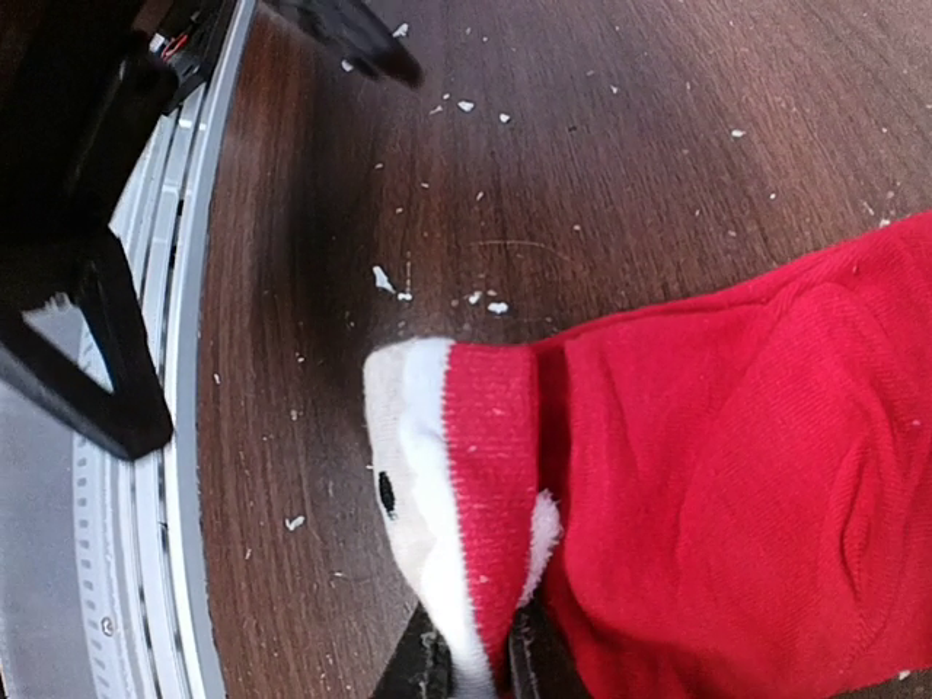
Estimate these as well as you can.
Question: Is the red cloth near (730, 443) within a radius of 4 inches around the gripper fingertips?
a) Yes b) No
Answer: a

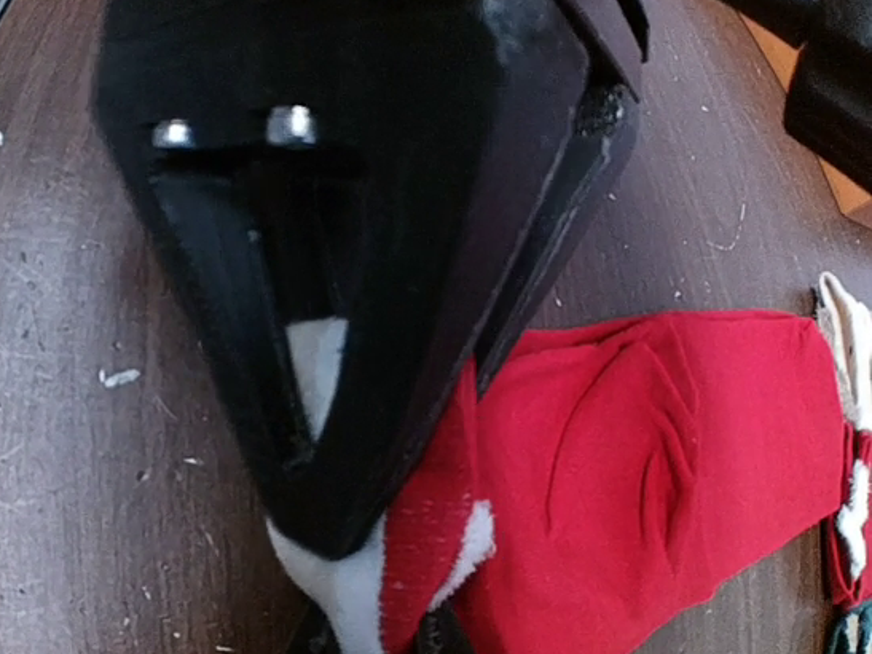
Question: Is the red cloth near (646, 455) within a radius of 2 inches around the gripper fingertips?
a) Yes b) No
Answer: b

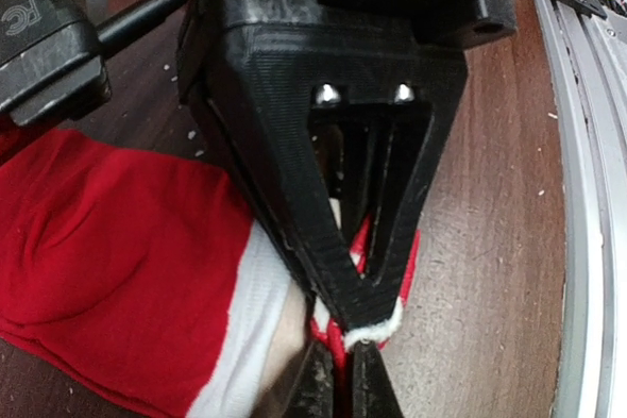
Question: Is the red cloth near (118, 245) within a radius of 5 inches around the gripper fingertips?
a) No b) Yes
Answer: b

